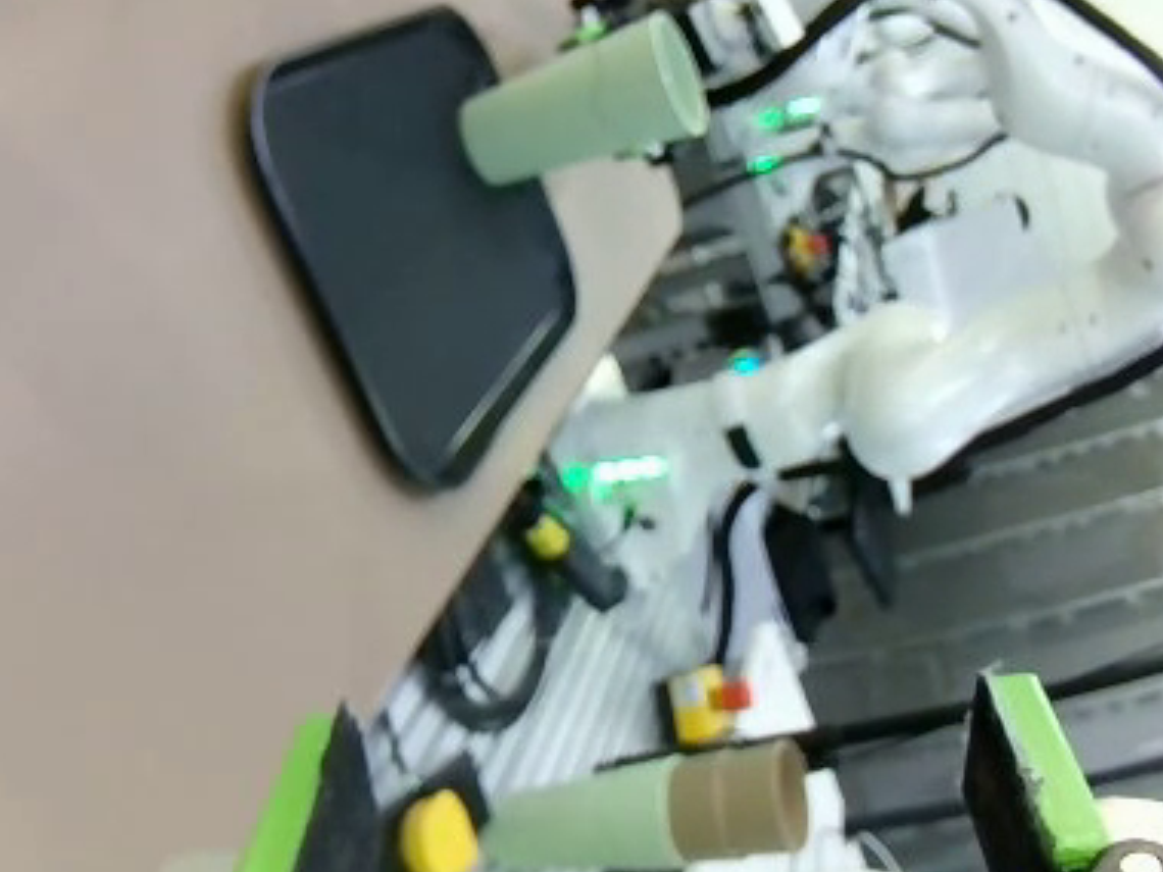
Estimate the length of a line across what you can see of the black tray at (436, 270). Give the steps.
True span ≈ 26.2 cm
Opposite edges: (341, 42), (498, 423)
Span in the image = √((498 - 341)² + (423 - 42)²) = 412 px
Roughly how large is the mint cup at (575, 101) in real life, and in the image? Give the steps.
True span ≈ 17.5 cm
Opposite edges: (460, 131), (697, 70)
Span in the image = √((697 - 460)² + (131 - 70)²) = 245 px
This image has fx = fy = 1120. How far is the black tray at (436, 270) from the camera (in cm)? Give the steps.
Distance = focal length · true span / span in the image = 1120 · 26.2 / 412 = 71.2 cm
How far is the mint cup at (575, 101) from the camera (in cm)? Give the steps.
Distance = focal length · true span / span in the image = 1120 · 17.5 / 245 = 80.0 cm
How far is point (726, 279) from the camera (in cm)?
297.9
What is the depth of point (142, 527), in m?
0.430
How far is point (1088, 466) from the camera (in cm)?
464.5
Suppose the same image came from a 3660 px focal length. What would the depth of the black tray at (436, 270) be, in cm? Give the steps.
Distance = focal length · true span / span in the image = 3660 · 26.2 / 412 = 232.7 cm
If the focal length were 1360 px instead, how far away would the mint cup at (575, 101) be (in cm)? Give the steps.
Distance = focal length · true span / span in the image = 1360 · 17.5 / 245 = 97.1 cm
